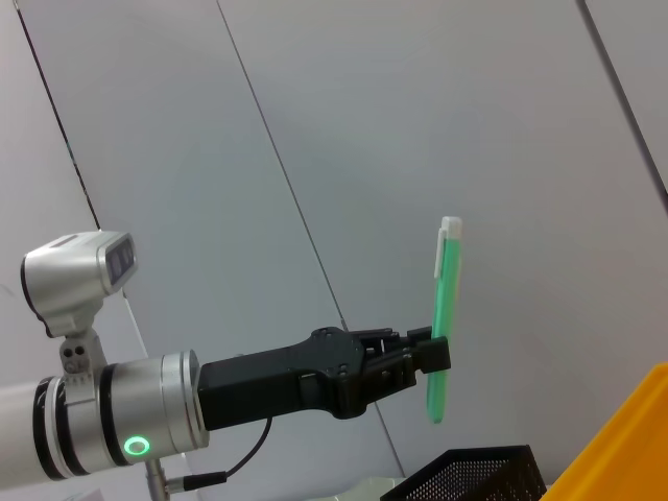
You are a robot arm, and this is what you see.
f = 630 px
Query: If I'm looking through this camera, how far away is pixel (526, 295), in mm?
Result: 628 mm
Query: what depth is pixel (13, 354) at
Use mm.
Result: 886 mm
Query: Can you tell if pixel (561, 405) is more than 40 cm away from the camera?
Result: yes
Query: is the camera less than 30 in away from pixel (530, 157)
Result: yes
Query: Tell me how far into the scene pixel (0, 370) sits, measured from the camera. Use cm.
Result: 87.0 cm
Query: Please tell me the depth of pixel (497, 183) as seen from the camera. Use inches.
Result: 24.7 in
